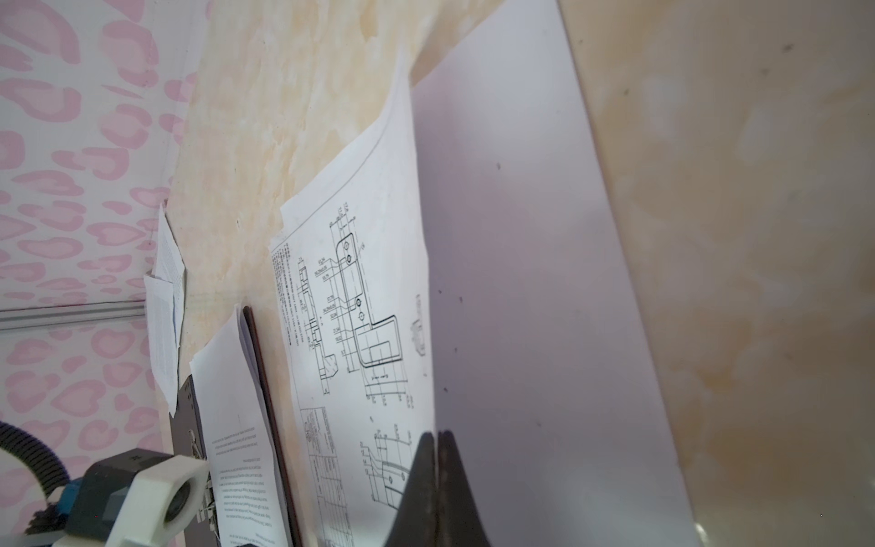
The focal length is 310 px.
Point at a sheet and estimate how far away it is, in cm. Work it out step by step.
Position in the image: (159, 289)
Opposite edges: (157, 278), (167, 402)
Apparent size = √((167 − 157)² + (402 − 278)²) = 124 px
Real size ≈ 22.0 cm
Distance = focal length × real size / apparent size = 310 × 22.0 / 124 = 55.0 cm
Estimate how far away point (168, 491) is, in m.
0.156
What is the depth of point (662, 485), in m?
0.088
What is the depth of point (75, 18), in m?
0.318
